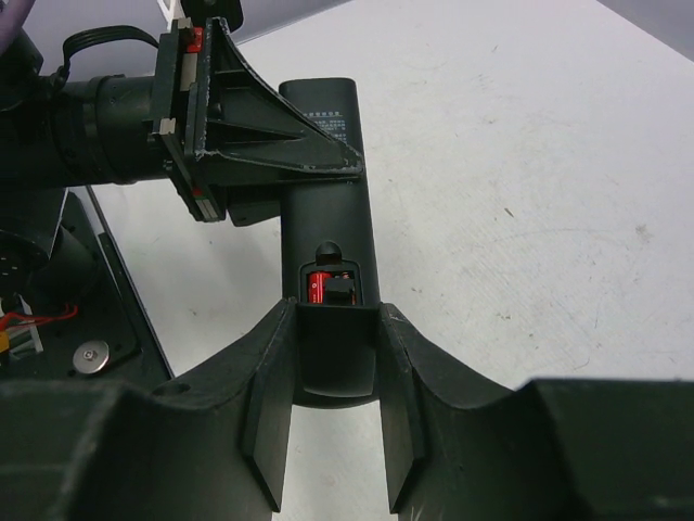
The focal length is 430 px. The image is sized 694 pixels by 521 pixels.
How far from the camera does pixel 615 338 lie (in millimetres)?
363

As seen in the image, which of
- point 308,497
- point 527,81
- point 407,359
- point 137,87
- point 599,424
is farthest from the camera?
point 527,81

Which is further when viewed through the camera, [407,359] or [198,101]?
[198,101]

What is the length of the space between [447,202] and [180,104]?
0.946ft

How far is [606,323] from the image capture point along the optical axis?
1.211 ft

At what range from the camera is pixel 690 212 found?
424 mm

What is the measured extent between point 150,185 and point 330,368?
379mm

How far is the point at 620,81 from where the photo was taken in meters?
0.52

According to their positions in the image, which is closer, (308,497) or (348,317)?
(348,317)

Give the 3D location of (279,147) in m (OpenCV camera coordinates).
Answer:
(-0.033, -0.056, 0.214)

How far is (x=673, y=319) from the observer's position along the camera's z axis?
370 mm

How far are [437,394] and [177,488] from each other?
41mm

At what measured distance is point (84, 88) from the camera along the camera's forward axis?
0.22m

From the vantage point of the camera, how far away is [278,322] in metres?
0.12

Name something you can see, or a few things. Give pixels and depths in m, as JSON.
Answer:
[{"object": "black cover", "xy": [338, 347], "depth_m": 0.149}, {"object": "desk", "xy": [521, 163], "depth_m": 0.457}]

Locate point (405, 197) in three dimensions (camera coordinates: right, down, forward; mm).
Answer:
(62, -63, 438)

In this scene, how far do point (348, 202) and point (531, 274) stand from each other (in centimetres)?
25.3

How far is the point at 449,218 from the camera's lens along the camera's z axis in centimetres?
42.4
